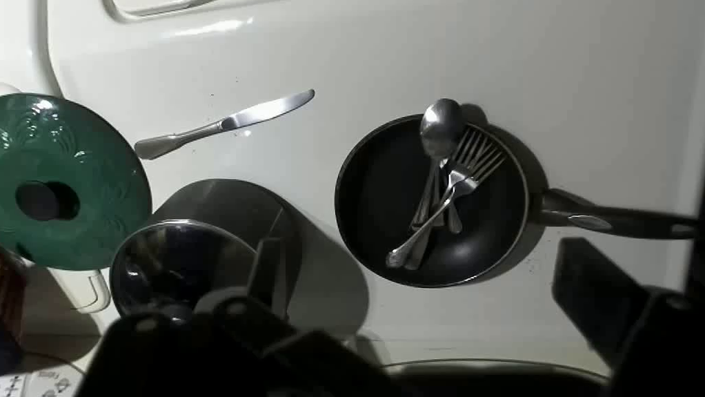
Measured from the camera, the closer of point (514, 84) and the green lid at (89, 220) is point (514, 84).
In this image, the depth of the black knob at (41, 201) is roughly 0.603 m.
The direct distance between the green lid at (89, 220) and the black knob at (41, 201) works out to 0.059 m.
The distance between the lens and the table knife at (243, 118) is 0.557 m.
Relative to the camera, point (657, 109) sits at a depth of 0.501 m.
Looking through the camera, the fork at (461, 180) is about 0.541 m away.
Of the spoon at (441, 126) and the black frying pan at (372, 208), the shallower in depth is the spoon.
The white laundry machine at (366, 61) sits 0.515 m from the camera.
